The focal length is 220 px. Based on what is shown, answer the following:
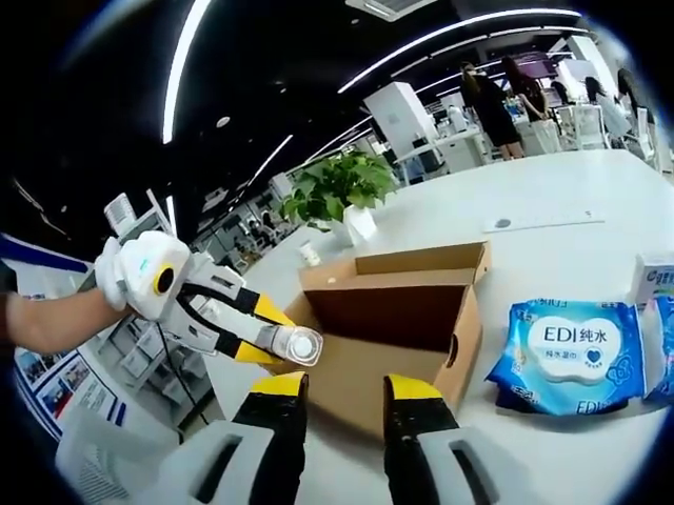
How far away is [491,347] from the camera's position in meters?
0.21

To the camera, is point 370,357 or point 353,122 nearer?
point 370,357

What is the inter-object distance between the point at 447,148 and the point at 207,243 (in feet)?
19.98

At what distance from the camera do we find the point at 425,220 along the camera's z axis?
61.1 cm

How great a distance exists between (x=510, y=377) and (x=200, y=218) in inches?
250.98

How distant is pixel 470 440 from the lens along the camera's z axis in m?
0.04

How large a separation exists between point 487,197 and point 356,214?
407 mm

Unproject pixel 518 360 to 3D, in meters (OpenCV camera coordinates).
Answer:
(0.155, 0.081, 0.143)

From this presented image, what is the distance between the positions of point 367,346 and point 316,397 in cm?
10.9

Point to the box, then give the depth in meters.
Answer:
[390, 304], 0.276 meters

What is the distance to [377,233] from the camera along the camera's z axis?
0.74 meters

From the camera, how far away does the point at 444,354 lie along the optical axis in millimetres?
238

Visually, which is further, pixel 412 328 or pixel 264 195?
pixel 264 195

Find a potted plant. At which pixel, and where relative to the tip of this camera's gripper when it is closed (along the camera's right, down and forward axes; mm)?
(337,190), offset (-35, -290, 498)

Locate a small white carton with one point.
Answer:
(652, 280)

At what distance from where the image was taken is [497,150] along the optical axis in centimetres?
209.6

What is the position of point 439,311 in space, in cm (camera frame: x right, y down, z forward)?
(10.6, 4.6, 23.1)

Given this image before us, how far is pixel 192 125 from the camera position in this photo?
2009mm

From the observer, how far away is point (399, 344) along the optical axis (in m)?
0.29

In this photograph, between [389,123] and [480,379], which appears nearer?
[480,379]
